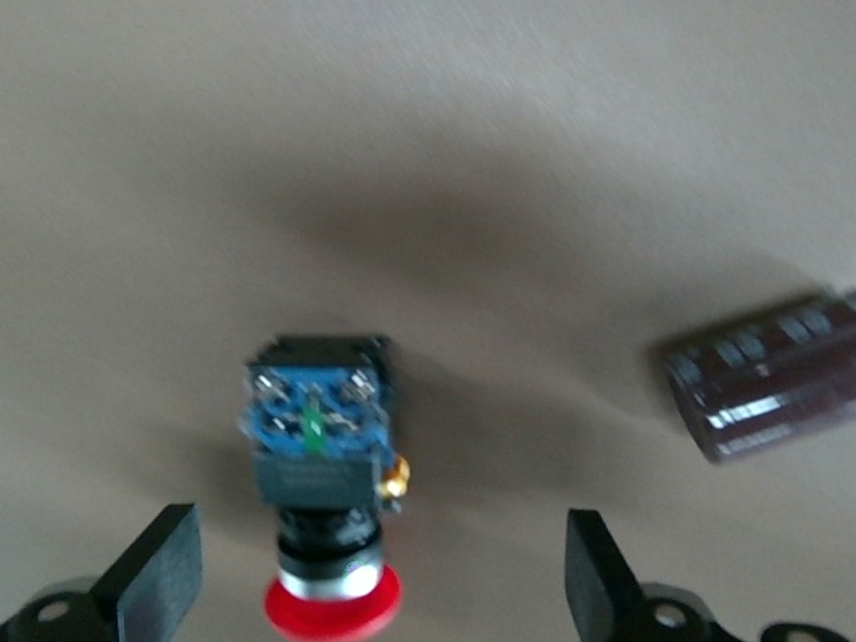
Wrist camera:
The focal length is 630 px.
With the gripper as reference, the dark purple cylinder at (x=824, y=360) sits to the right.
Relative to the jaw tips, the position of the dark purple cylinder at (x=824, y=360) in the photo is higher.
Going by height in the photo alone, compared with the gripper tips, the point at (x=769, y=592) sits lower.
